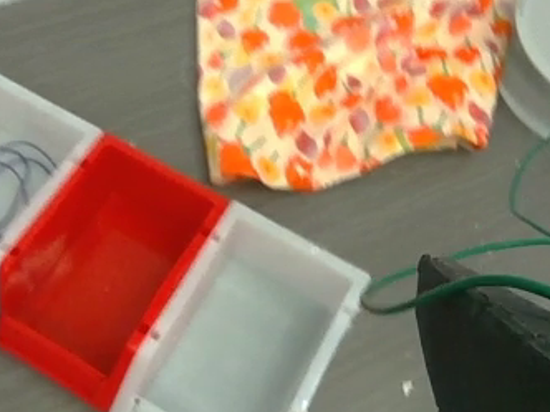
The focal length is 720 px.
**Question:** Tell me: pixel (32, 212) or pixel (492, 252), which is nearer the camera?
**Answer:** Pixel (32, 212).

**Question:** Camera-to-red bin near (95, 275) range in inches?
**Answer:** Approx. 23.6 inches.

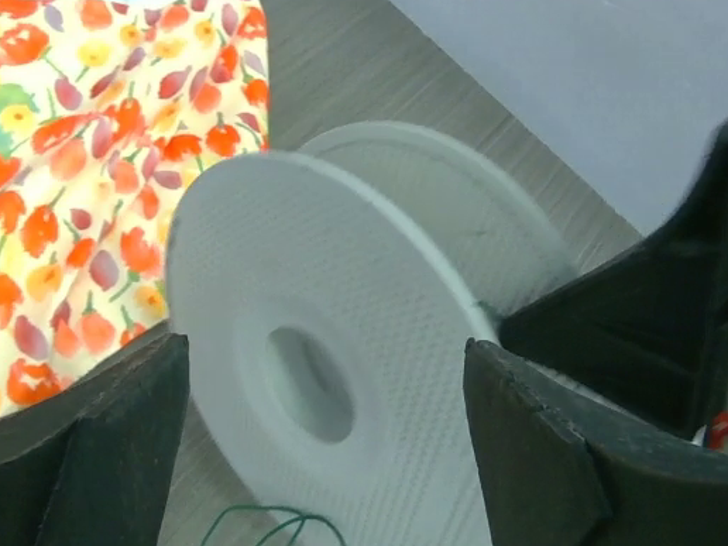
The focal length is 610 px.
**Question:** Tell me: pixel (474, 481) or the floral cloth near (6, 174), which is nearer the camera?
**Answer:** Pixel (474, 481).

**Question:** Camera-to-pixel (563, 26) range in inches?
**Answer:** Approx. 23.3 inches.

